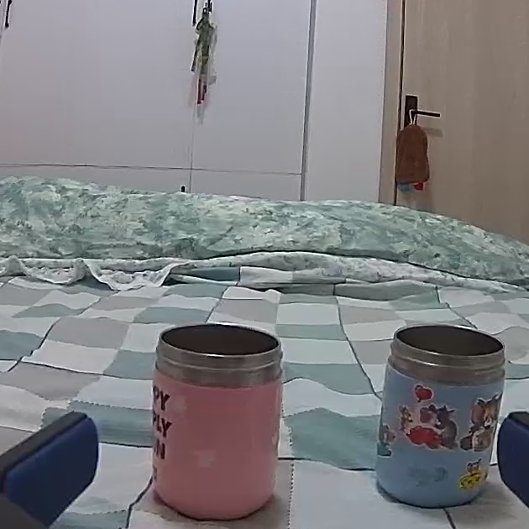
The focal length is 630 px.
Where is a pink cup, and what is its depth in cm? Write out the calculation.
Pixel: (217, 422)
Endpoints: (152, 419), (280, 424)
Size in pixels = sqrt((280 - 152)**2 + (424 - 419)**2) = 128 px
Real size ~ 7.9 cm
Depth = focal length * real size / size in pixels = 630 * 7.9 / 128 = 38.9 cm
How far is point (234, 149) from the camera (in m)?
2.395
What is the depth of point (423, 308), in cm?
107.7
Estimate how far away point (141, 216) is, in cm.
132.1
